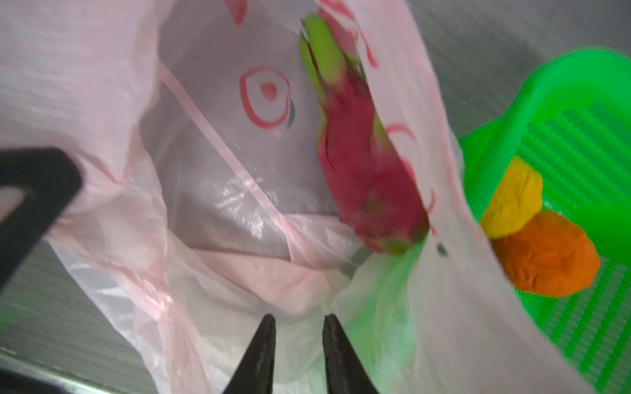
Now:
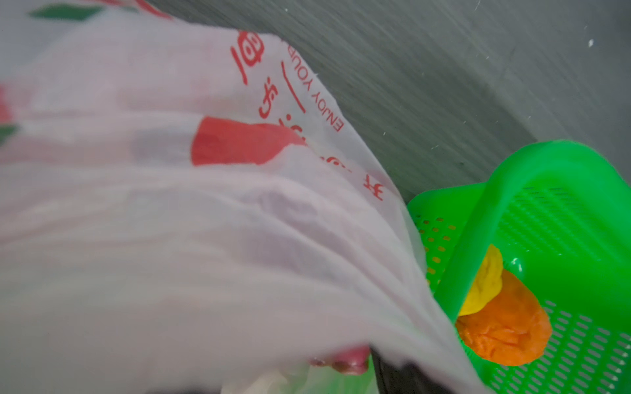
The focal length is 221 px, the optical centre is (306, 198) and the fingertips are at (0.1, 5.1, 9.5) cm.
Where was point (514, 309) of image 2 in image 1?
[557, 234]
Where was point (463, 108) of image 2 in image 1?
[502, 63]
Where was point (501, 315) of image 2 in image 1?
[543, 239]
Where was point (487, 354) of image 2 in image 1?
[529, 284]
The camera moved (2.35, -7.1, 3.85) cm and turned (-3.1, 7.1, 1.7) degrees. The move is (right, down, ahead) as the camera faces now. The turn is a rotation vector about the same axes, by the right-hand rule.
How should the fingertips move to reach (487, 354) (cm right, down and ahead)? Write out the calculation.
In image 1: (529, 284)
Lens distortion: small
Without the rotation = (529, 284) rotated by (3.1, -7.1, -1.7) degrees = (478, 257)
Disparity in y = 257 - 354 = -97 px
Pixels from centre = 257 - 198 = 59 px
Depth = (focal length × move down - pixels from centre × move ahead) / disparity = (221 × (-7.1) - 59 × 3.85) / (-97) = (-1569.1 - 227.15) / (-97) = -1796.25 / (-97) = 18.5 cm
Right of the camera ≈ 15.2 cm
Down from the camera ≈ 12.2 cm
Offset = (right, down, depth) - fingertips = (15.2, 12.2, 18.5) - (0.1, 5.1, 9.5) = (15.1, 7.1, 9.0) cm
Between the fingers? no
